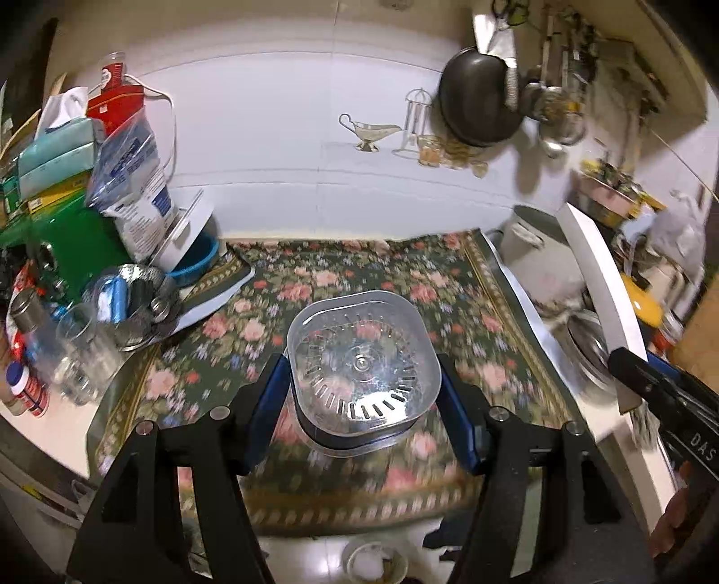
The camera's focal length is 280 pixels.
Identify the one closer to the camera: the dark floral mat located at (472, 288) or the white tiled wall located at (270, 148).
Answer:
white tiled wall
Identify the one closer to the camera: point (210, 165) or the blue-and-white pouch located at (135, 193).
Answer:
blue-and-white pouch located at (135, 193)
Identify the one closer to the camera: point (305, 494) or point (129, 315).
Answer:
point (305, 494)
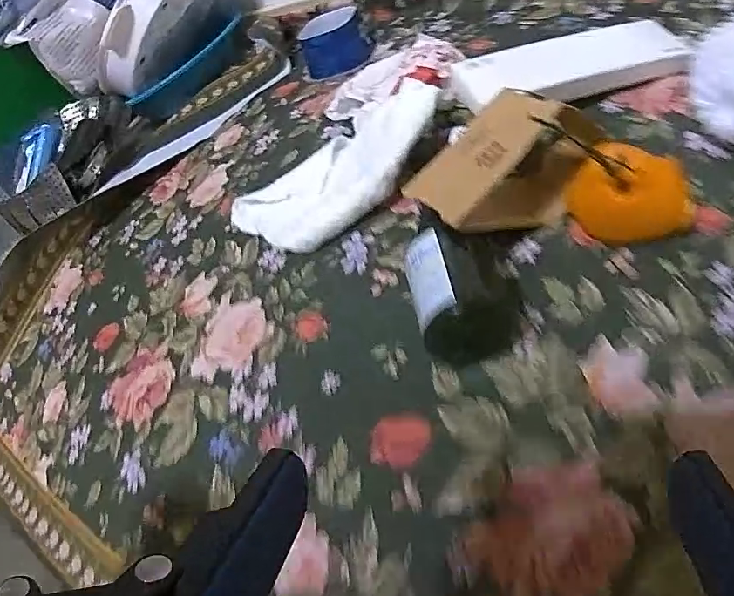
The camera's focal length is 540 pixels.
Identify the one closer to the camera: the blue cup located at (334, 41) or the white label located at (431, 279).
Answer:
white label
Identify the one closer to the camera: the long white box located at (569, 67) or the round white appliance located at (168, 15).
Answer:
long white box
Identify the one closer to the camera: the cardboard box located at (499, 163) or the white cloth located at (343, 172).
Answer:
cardboard box
